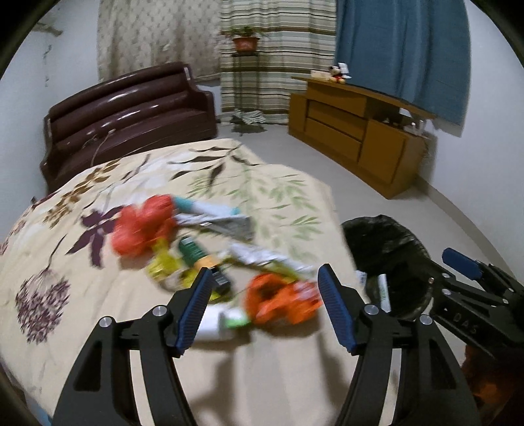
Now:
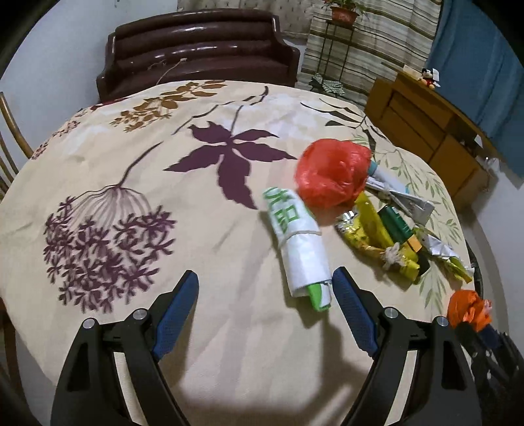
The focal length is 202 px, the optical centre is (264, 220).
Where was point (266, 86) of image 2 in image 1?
[148, 154]
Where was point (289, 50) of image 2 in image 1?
[203, 96]
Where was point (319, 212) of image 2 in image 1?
[135, 260]
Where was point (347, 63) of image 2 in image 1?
[260, 89]
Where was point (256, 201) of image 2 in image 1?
[104, 262]
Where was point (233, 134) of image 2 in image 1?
[102, 216]
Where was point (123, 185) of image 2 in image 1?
[49, 268]
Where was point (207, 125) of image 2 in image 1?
[90, 213]
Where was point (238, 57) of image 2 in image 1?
[160, 115]
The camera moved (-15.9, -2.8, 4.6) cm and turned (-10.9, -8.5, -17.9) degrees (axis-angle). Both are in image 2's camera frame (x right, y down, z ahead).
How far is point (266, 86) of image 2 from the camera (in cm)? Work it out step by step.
Match in image 1: (148, 154)
Lens distortion: too large to triangulate
Estimated depth ≈ 37.7 cm
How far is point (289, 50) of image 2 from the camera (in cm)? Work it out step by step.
Match in image 1: (203, 96)
Lens distortion: too large to triangulate
Estimated depth ≈ 143.2 cm
